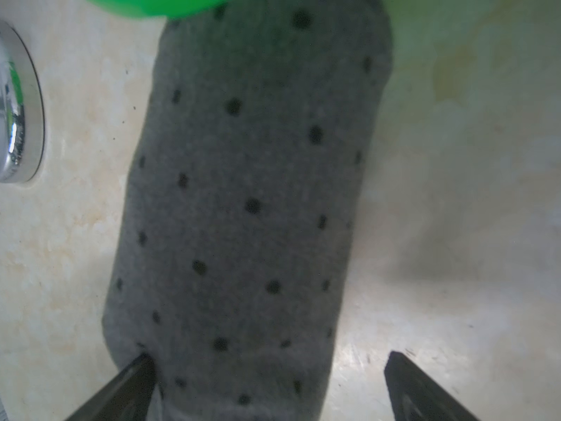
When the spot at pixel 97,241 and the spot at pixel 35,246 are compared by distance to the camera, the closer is the spot at pixel 97,241.
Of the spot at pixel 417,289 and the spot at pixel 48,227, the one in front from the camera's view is the spot at pixel 417,289.
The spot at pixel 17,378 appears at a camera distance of 14.6 inches.
